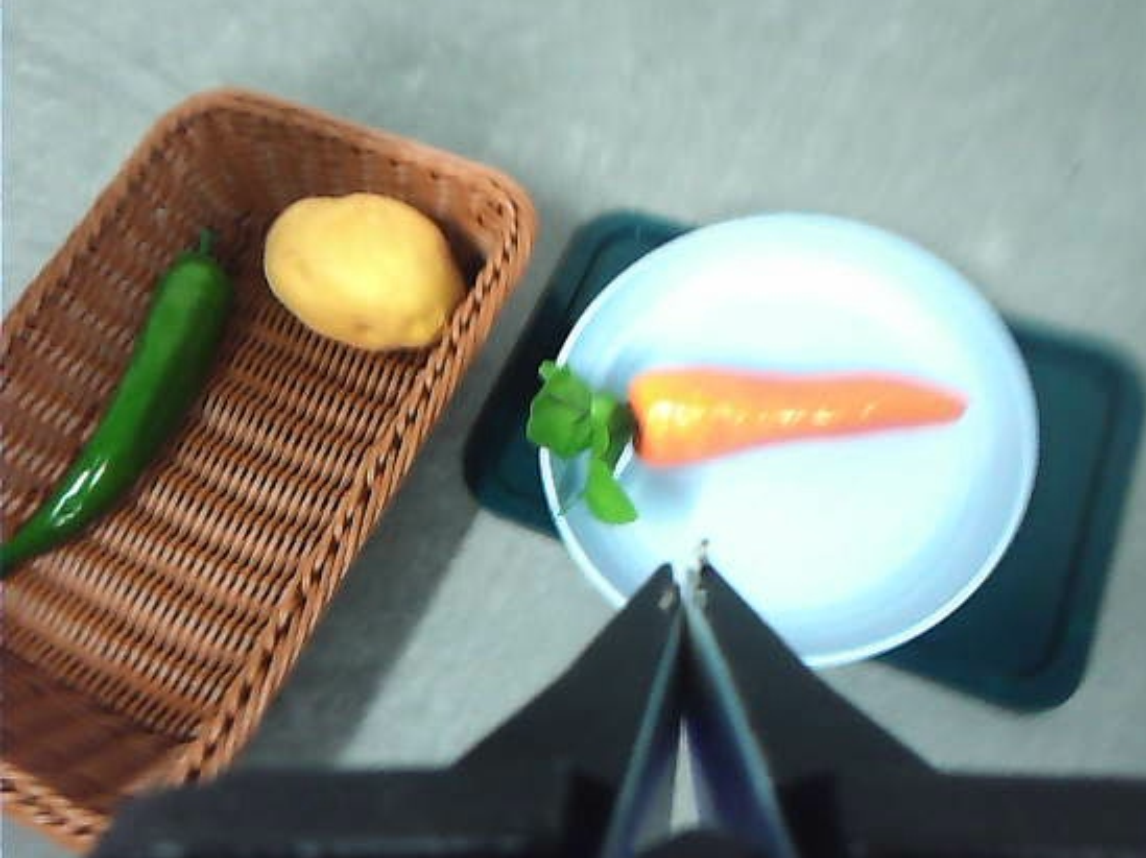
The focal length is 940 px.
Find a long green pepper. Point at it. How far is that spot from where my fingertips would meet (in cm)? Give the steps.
Where the fingertips would meet: pixel (692, 632), depth ≈ 12.3 cm
Long green pepper: pixel (132, 412), depth ≈ 39.3 cm
Ahead = object depth - fingertip depth = 39.3 - 12.3 = 27.0 cm
Right of the fingertips ≈ -23.0 cm
Down from the fingertips ≈ -2.7 cm
Straight-line distance = √(ahead² + right² + down²) = √(27.0² + (-23.0)² + (-2.7)²) = 35.6 cm
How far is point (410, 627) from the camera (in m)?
0.388
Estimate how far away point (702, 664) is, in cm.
10.5
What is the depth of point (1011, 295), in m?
0.432
